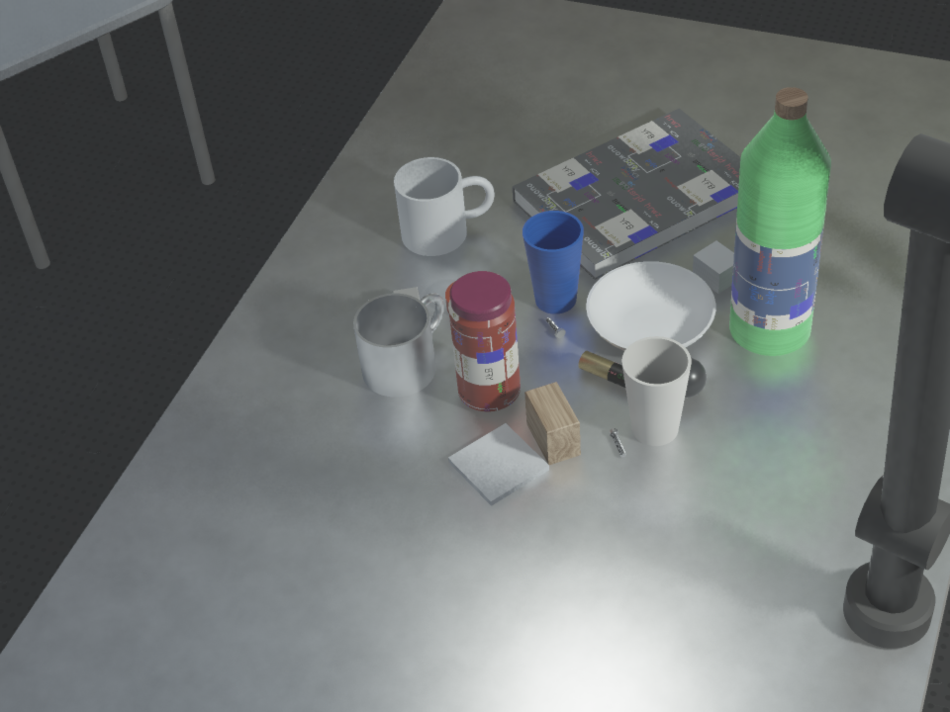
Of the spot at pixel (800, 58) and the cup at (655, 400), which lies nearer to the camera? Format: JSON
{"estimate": "cup at (655, 400)"}
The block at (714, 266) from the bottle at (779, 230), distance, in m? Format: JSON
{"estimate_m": 0.19}
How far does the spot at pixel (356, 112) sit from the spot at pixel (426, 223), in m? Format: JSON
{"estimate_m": 1.62}
